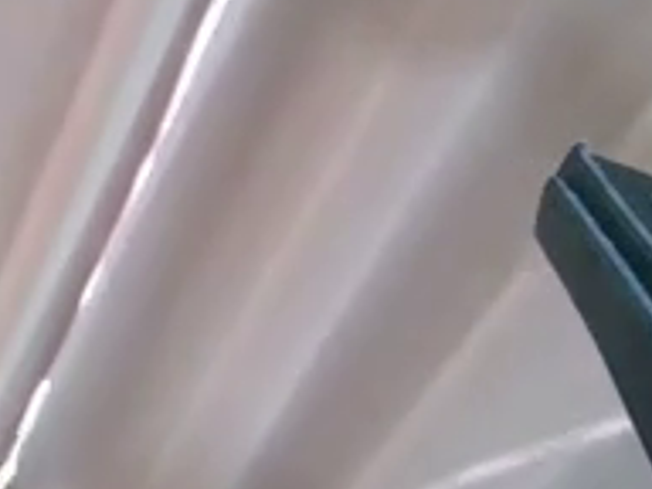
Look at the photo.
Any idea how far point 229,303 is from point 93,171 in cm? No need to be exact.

15

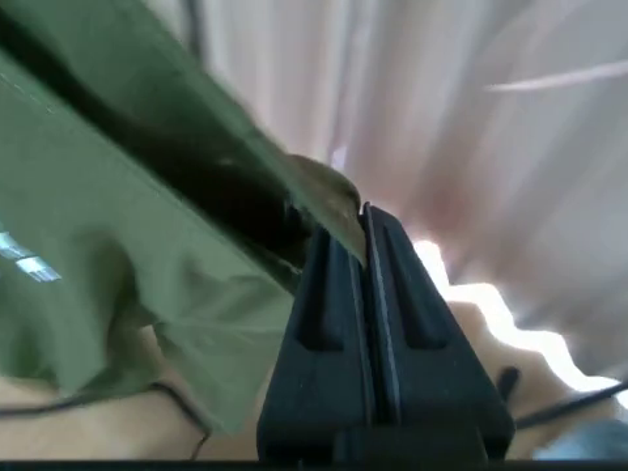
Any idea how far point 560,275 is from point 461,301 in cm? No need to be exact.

24

